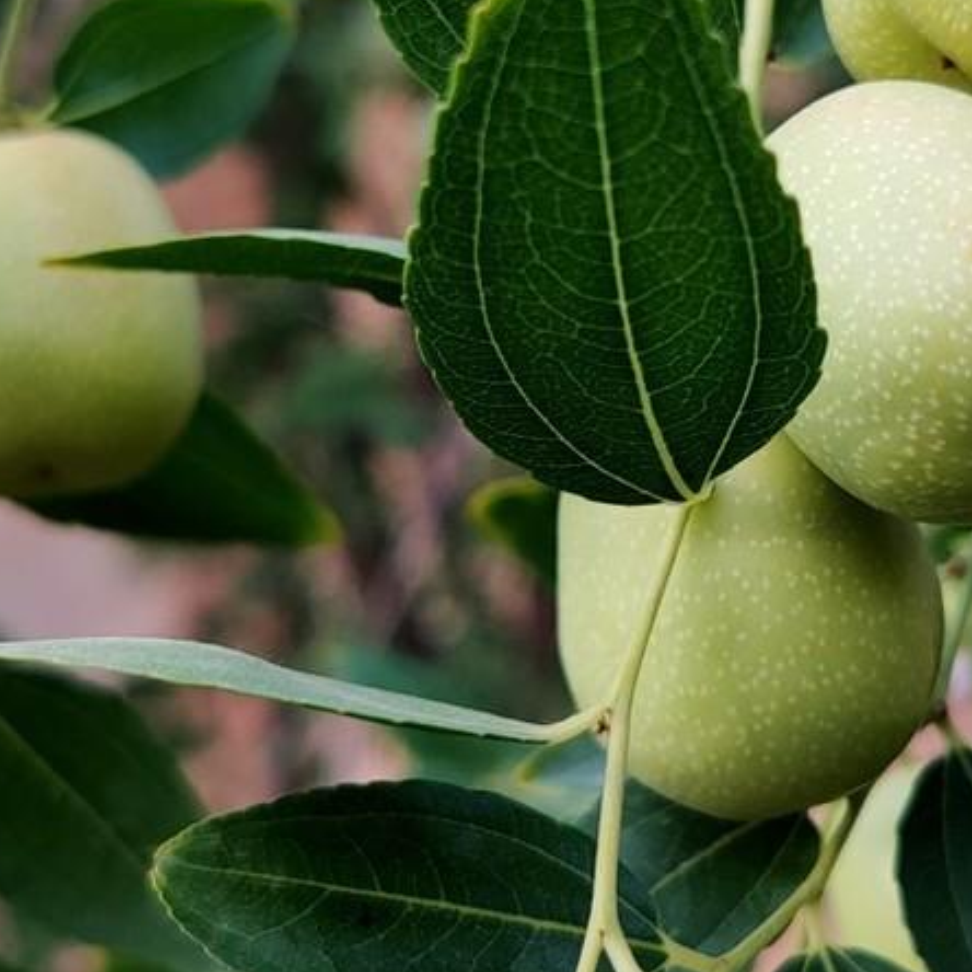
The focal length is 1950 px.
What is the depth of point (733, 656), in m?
0.144
